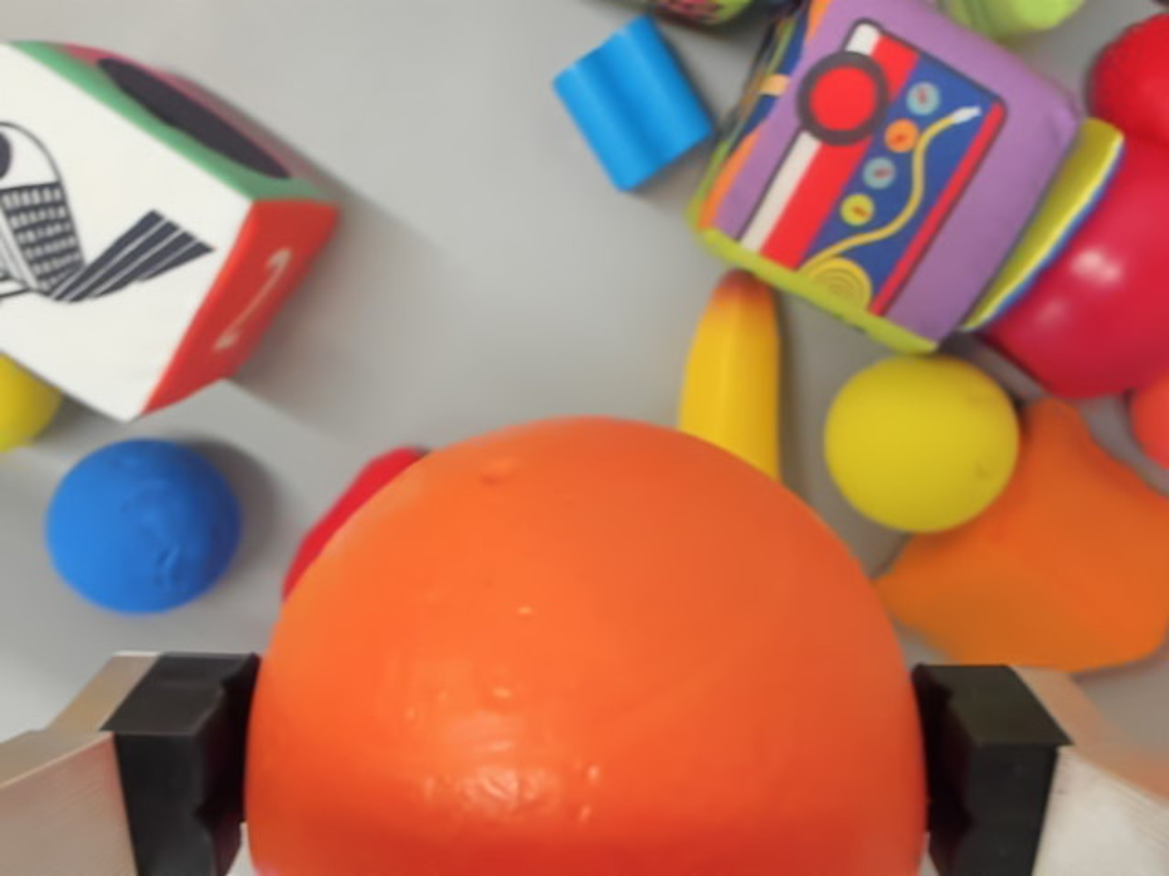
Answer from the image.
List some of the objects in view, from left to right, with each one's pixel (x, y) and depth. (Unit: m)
- blue ball: [136, 526], 0.305 m
- red toy: [382, 469], 0.340 m
- orange toy: [567, 646], 0.079 m
- blue plastic block: [631, 99], 0.288 m
- yellow toy banana: [731, 384], 0.315 m
- yellow ball: [914, 444], 0.299 m
- orange toy: [1067, 570], 0.314 m
- red ball: [1095, 322], 0.274 m

